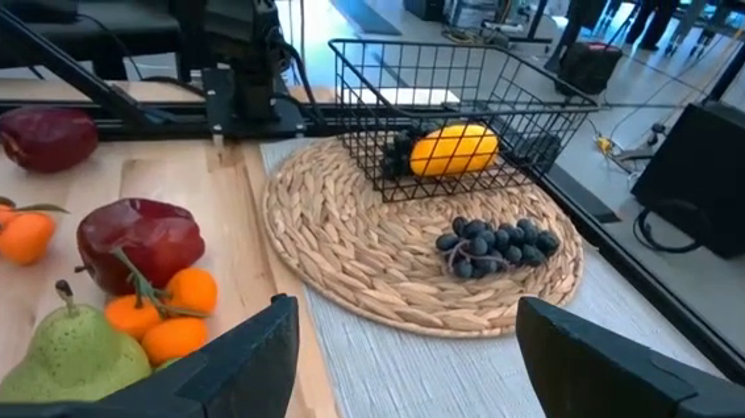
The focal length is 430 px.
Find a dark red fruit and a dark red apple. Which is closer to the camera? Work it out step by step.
Dark red fruit: at (148, 228), depth ≈ 32.8 cm
Dark red apple: at (45, 133), depth ≈ 42.8 cm
Depths: 32.8 < 42.8
Closer to the camera: dark red fruit
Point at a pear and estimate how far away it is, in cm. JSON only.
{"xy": [83, 362], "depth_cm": 22.9}
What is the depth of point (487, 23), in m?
4.453
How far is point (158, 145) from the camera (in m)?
0.531
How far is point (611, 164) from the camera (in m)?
2.720
